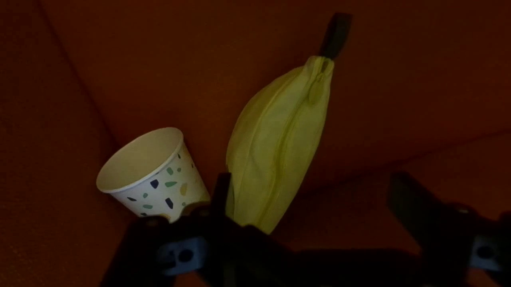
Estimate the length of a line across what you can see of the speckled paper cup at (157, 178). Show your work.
Actual span ≈ 7.9 cm
Edge pixels: (114, 197), (193, 163)
Span in the image = √((193 - 114)² + (197 - 163)²) = 86 px
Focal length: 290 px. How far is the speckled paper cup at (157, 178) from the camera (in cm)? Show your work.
Depth = focal length · actual span / span in the image = 290 · 7.9 / 86 = 26.6 cm
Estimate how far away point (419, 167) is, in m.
0.375
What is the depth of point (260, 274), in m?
0.081
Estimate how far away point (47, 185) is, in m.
0.220
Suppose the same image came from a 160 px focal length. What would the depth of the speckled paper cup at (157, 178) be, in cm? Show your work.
Depth = focal length · actual span / span in the image = 160 · 7.9 / 86 = 14.7 cm
